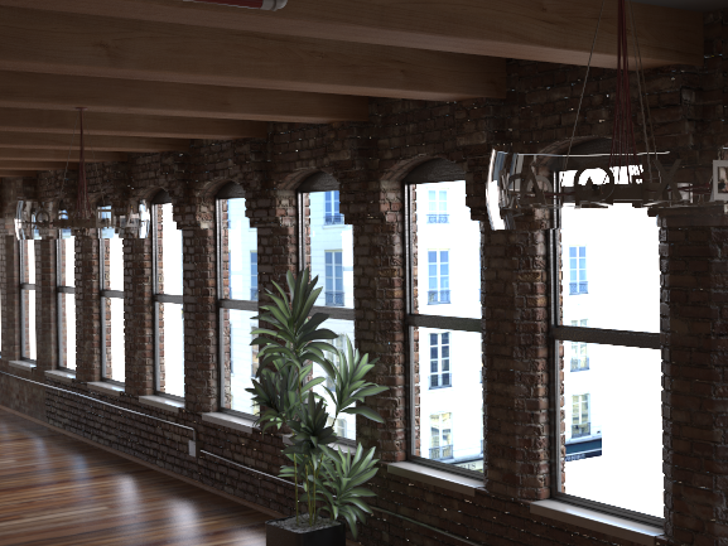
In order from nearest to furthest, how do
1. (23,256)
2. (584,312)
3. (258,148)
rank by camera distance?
1. (584,312)
2. (258,148)
3. (23,256)

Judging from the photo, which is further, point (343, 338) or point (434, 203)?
point (343, 338)

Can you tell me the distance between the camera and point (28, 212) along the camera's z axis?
6601 millimetres

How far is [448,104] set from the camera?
7202mm

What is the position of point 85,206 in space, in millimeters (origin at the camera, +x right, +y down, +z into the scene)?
(-1633, -393, 6538)

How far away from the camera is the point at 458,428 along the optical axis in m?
7.57

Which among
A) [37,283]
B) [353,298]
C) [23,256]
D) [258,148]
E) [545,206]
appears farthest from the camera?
[23,256]

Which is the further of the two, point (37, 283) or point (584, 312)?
point (37, 283)

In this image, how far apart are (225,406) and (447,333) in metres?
3.40

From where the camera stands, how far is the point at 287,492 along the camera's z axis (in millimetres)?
9144

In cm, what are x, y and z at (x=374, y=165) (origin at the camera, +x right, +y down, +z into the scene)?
(7, -76, 792)

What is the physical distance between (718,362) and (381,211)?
2949 millimetres

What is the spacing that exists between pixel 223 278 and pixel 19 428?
496 centimetres

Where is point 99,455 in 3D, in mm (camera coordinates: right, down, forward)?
(-2831, 1951, 12026)

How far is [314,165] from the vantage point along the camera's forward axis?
857 cm

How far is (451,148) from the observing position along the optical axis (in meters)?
7.19

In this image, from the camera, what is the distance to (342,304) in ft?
28.7

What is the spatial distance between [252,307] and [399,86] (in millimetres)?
3991

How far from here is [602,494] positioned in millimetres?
6503

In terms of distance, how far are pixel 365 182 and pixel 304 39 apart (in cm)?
214

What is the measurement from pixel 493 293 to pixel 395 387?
136 centimetres

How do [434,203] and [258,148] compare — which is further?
[258,148]

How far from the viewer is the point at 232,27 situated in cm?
432
